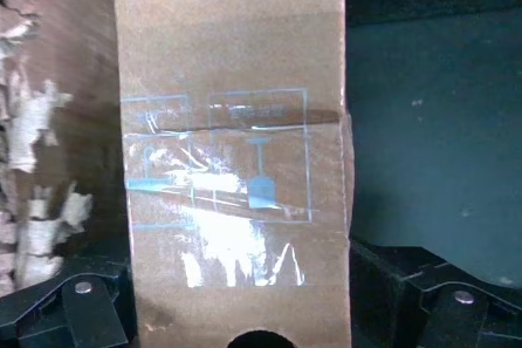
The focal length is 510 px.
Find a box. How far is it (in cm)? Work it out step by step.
Position in the image: (233, 156)
Endpoints: (129, 224), (351, 210)
Size in the image = √((351 − 129)² + (224 − 210)²) = 222 px
True size ≈ 5.6 cm
Distance = focal length × true size ÷ size in the image = 510 × 5.6 ÷ 222 = 12.9 cm
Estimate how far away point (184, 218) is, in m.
0.129
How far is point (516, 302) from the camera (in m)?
0.111
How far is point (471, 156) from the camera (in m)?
0.302
